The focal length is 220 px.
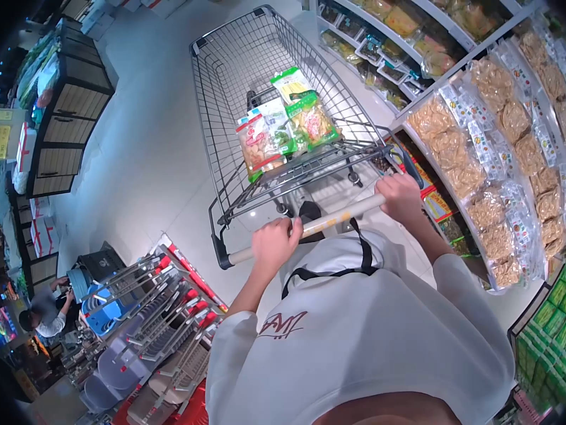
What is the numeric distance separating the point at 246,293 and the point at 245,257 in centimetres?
8.8

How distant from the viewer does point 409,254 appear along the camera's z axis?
1.215 metres

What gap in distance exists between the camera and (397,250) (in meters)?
0.517

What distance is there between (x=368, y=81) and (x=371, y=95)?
0.356 feet

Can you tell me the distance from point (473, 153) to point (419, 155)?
0.348 metres

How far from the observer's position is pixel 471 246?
0.727 metres

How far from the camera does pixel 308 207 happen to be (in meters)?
1.236

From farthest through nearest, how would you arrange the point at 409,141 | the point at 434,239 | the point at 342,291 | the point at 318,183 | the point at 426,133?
the point at 318,183 → the point at 409,141 → the point at 426,133 → the point at 434,239 → the point at 342,291

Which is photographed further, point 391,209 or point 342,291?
point 391,209

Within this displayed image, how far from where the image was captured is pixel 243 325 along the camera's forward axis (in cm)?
34.8

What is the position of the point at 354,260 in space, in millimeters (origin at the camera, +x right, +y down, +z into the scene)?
(157, 106, 454)

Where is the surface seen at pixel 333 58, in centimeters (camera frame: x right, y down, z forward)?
(33.9, -108.0, 120.7)

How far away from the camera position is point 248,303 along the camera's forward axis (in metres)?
0.424

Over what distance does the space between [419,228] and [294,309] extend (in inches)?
11.47

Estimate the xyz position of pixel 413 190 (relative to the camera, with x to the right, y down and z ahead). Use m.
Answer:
(0.264, -0.046, 0.382)

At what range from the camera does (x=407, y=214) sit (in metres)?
0.383

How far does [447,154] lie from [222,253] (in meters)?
0.674

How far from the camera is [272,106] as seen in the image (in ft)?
2.746

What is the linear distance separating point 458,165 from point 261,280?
62.3cm

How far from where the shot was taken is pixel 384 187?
411 mm

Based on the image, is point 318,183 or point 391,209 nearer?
point 391,209

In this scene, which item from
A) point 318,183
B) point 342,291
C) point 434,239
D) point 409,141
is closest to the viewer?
point 342,291

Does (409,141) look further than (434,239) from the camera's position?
Yes
